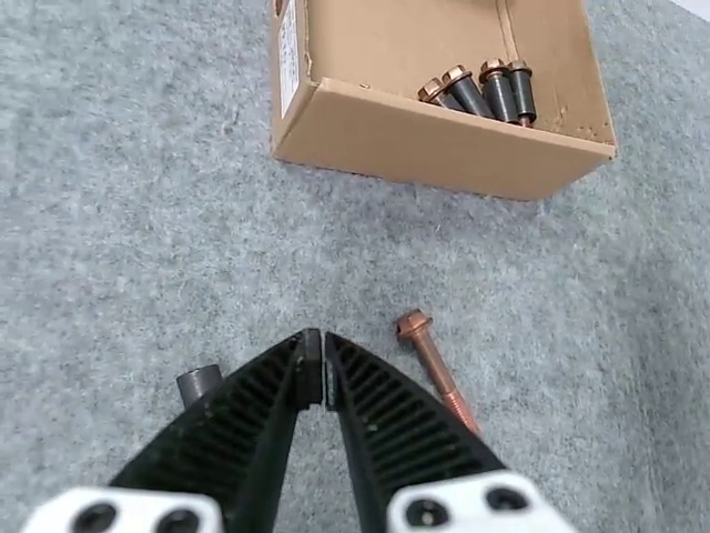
what depth is the surface at [467, 309] at
a: 290 millimetres b: 1336 millimetres c: 623 millimetres
a: 290 millimetres
How far off is the surface at [251, 339] from the surface at [225, 159]?
a: 371 millimetres b: 49 millimetres c: 96 millimetres d: 189 millimetres
c: 96 millimetres
How far is the surface at [438, 370] from me, looking through this camera?
a: 2371 millimetres b: 540 millimetres c: 258 millimetres d: 1131 millimetres
c: 258 millimetres
Depth of the surface at [627, 439] from the viewer?
a: 298 millimetres b: 209 millimetres
a: 298 millimetres
does the surface at [251, 339] sit closer to the lens than the surface at [394, 469] does
a: No b: Yes
a: No
Tell which is farther away: the surface at [352, 72] or the surface at [225, 159].
a: the surface at [225, 159] b: the surface at [352, 72]
b: the surface at [352, 72]
